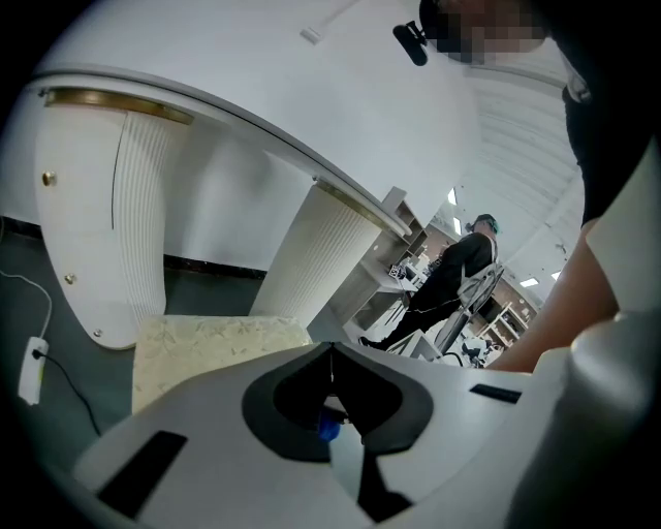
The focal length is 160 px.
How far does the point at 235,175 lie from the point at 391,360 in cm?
82.6

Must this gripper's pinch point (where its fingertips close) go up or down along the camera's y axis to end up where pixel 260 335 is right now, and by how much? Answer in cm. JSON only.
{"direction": "down", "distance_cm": 8.5}

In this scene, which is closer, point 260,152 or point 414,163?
point 260,152

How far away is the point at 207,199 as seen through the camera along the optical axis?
0.583 m

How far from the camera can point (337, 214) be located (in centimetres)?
42.0

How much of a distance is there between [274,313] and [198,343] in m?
0.401

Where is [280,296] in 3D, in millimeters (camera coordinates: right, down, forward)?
(-180, 112, 558)

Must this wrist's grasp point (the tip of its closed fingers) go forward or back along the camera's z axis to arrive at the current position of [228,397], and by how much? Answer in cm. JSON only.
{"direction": "back", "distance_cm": 6.5}

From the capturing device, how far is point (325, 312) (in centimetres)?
117.4

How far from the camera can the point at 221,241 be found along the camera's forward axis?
2.439 ft

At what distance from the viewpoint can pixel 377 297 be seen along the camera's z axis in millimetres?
1693

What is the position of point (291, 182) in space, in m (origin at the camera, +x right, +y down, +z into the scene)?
(-0.191, -0.430, 0.735)

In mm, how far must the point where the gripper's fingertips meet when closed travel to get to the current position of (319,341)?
895

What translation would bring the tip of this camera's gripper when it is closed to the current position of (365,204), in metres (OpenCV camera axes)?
(0.076, -0.197, 0.233)

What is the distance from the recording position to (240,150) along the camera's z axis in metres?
0.527

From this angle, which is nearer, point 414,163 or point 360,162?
point 360,162

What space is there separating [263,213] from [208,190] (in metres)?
0.297

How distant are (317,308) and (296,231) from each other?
1.048 ft

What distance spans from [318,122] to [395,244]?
4.383 ft

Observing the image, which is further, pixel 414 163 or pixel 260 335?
pixel 414 163

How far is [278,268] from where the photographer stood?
551mm

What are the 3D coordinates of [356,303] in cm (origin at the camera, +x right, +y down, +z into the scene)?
(21.7, 29.4, 118.8)

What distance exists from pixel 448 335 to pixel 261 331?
132.4cm

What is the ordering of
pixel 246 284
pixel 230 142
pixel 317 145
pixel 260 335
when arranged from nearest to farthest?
1. pixel 260 335
2. pixel 230 142
3. pixel 317 145
4. pixel 246 284

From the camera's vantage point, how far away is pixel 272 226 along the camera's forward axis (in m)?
0.848

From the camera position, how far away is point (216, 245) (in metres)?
0.741

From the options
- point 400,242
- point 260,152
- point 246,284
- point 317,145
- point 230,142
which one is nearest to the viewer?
point 230,142
